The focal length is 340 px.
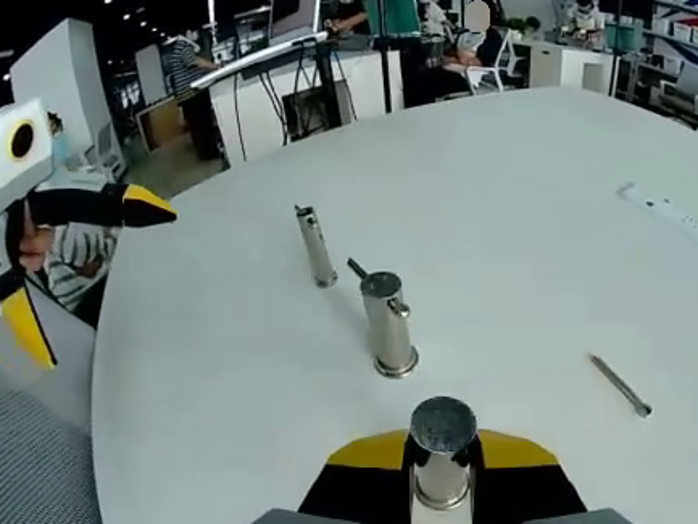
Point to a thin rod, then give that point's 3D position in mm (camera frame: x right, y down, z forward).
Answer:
(621, 386), at (153, 72, 140)

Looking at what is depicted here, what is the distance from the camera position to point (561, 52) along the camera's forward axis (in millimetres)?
2209

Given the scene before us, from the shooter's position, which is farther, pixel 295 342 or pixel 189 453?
pixel 295 342

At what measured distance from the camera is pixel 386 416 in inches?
6.70

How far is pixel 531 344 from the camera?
0.598 feet

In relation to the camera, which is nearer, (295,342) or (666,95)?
(295,342)

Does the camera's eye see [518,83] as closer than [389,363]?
No

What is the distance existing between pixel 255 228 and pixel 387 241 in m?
0.152

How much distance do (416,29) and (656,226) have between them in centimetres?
164.5

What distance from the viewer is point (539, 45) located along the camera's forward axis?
2.409 meters

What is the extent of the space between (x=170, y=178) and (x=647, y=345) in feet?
12.205

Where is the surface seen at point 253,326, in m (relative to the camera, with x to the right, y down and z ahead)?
(-0.072, 0.046, 0.245)

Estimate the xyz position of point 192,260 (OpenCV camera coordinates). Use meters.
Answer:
(-0.168, -0.004, 0.337)

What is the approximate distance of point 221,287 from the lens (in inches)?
11.42

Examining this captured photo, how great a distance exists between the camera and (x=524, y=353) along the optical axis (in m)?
0.178

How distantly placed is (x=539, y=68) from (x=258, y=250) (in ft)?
11.213

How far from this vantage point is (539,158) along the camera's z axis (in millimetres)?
376

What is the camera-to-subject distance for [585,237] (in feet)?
0.804
